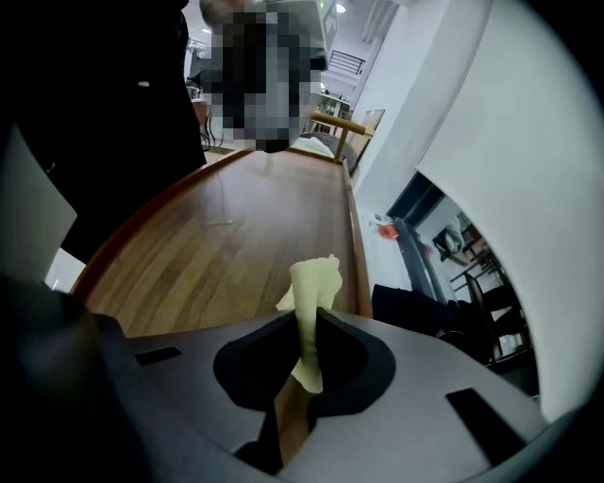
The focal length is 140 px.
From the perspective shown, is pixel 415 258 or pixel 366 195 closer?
pixel 415 258

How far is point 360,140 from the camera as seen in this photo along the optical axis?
1.021 m

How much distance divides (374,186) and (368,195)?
0.221 ft

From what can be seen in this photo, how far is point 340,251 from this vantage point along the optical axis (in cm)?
17.3

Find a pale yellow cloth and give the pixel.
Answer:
(314, 283)

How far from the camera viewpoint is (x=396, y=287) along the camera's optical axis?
51.5 centimetres

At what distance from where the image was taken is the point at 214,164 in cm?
24.7

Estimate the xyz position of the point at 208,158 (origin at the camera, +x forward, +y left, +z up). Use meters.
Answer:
(1.342, 1.164, 0.959)

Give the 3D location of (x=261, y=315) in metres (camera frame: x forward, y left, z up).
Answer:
(0.107, 0.038, -0.063)

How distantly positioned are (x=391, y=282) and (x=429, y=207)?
600 millimetres

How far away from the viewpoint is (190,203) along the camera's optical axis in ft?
0.572

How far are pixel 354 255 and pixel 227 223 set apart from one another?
16.1cm

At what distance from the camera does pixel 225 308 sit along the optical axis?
103 mm

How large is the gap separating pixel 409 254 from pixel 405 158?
19.40 inches

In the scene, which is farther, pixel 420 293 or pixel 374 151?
pixel 374 151

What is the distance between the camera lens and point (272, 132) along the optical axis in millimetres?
80

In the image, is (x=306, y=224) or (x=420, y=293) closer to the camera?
(x=306, y=224)

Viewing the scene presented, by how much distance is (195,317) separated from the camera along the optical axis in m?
0.090
